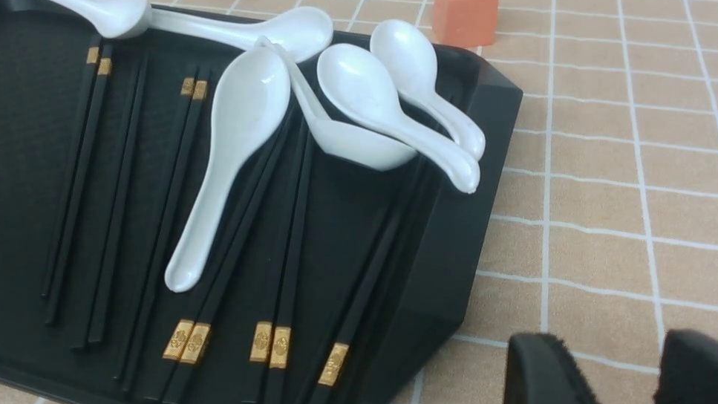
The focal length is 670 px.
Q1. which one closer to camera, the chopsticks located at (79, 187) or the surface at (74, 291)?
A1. the surface at (74, 291)

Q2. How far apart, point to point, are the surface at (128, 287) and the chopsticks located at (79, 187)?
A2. about 8.4 cm

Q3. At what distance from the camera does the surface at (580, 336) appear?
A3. about 30.8 cm

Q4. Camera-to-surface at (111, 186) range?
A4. about 38.1 cm

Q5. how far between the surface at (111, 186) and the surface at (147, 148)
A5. about 3.7 cm

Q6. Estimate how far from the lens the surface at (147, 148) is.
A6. about 40.6 cm

